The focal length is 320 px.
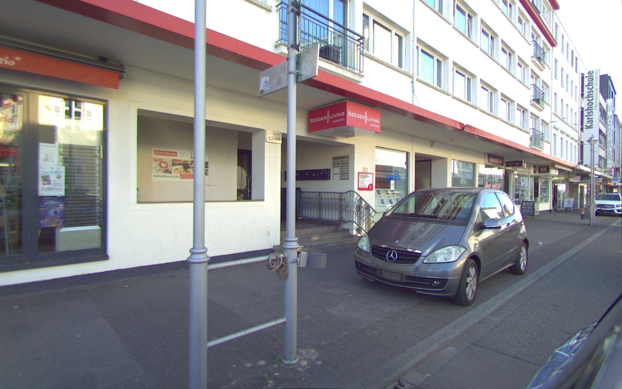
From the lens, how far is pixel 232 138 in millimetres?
8689

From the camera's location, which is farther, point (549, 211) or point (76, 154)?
point (549, 211)

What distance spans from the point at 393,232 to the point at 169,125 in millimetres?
5716

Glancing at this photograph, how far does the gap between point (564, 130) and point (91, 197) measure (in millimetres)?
35164

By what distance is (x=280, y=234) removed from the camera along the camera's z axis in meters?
7.26

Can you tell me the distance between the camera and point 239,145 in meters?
10.6

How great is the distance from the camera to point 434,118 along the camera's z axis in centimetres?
891

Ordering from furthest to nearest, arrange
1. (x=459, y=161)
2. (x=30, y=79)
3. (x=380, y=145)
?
(x=459, y=161), (x=380, y=145), (x=30, y=79)

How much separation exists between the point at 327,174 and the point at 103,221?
6.12 metres

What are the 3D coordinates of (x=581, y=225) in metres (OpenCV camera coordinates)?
(12.62, 1.54, 14.81)

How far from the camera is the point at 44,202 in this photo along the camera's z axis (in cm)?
458

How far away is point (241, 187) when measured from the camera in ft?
29.5

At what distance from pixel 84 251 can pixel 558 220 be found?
20.8 m

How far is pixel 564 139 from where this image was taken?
28.7 m

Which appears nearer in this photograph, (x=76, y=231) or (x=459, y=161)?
(x=76, y=231)

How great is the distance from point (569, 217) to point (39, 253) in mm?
24340

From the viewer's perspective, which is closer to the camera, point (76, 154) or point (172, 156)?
point (76, 154)

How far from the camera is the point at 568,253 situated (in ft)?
26.2

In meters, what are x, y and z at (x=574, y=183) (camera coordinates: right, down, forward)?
(25.45, -0.69, 30.57)

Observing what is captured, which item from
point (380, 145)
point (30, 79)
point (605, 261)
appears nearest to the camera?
point (30, 79)

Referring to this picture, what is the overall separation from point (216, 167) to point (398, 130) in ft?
19.4

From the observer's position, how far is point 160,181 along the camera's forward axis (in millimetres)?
7439

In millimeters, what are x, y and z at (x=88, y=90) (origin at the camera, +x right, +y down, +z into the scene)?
(-3288, -1449, 4842)
